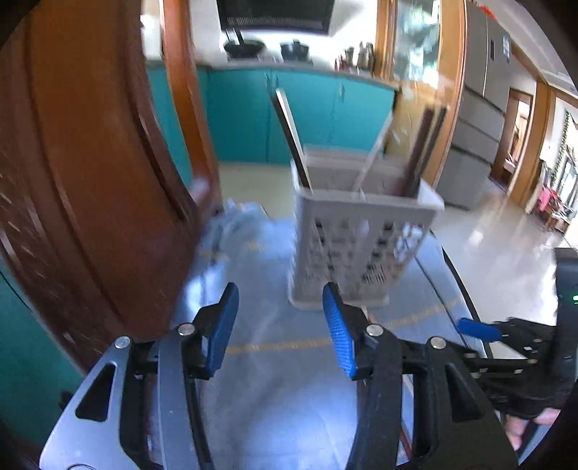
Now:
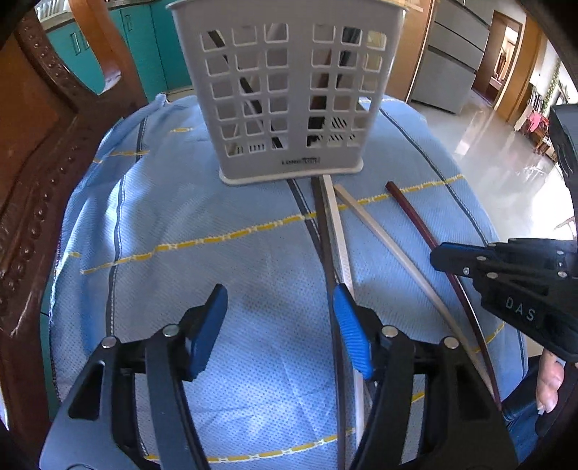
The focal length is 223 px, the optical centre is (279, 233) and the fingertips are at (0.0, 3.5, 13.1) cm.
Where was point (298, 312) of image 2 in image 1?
[340, 394]
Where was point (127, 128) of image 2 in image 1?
[212, 234]
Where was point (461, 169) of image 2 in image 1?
[460, 293]
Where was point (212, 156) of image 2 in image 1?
[281, 278]
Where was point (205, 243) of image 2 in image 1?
[280, 349]
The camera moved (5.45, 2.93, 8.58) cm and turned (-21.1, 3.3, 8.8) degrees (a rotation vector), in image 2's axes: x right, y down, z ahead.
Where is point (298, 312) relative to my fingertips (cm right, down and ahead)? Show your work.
In image 1: (340, 394)
Lens distortion: too large to triangulate
Depth by eye ≈ 13.4 cm
Right of the camera ≈ 1.2 cm
Down from the camera ≈ 5.0 cm
Offset = (right, down, depth) − fingertips = (1.2, 5.0, 13.4) − (0.0, 3.5, 13.1) = (1.2, 1.5, 0.3) cm
Between the fingers? maybe
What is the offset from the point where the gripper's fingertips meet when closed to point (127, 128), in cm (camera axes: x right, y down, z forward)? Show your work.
In image 1: (212, 234)
Lens distortion: too large to triangulate
Depth by eye ≈ 20.0 cm
Right of the camera ≈ -18.3 cm
Down from the camera ≈ -12.7 cm
Offset = (right, down, depth) − fingertips = (-18.3, -12.7, 20.0) − (0.0, 3.5, 13.1) = (-18.3, -16.2, 6.9) cm
Between the fingers? no
